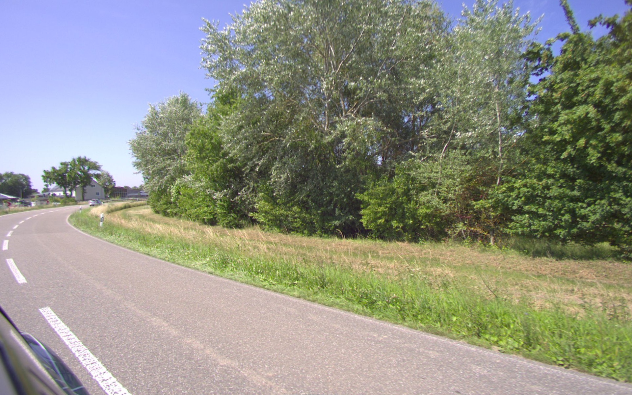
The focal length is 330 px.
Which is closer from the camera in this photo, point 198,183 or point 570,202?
point 570,202

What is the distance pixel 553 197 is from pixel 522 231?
149 centimetres

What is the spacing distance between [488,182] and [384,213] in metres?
4.25

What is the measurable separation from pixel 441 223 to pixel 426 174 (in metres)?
2.65

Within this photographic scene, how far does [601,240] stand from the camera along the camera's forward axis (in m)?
10.0

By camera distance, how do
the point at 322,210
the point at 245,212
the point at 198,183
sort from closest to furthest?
1. the point at 322,210
2. the point at 245,212
3. the point at 198,183

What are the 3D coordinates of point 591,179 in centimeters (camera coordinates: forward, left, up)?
(991, -845, 48)

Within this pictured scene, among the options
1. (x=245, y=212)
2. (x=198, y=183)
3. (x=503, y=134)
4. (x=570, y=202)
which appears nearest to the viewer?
(x=570, y=202)

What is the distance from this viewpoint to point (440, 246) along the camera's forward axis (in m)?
13.4

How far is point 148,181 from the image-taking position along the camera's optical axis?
134ft

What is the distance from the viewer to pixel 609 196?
9.55 meters

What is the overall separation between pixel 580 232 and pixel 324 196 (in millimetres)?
10549

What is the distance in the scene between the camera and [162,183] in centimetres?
3573

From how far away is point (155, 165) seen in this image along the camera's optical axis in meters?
34.6

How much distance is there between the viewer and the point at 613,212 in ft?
30.0

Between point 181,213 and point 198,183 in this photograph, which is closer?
point 198,183

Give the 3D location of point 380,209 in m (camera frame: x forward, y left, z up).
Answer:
(14.45, -3.05, -0.55)

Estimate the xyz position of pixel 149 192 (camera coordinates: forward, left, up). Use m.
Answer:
(38.60, 18.99, 0.42)

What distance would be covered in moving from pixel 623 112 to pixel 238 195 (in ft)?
64.9

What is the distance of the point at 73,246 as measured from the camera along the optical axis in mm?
11570

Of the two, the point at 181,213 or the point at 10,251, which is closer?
the point at 10,251

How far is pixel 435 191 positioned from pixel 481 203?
2.81m

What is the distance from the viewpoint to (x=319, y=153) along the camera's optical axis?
1686cm
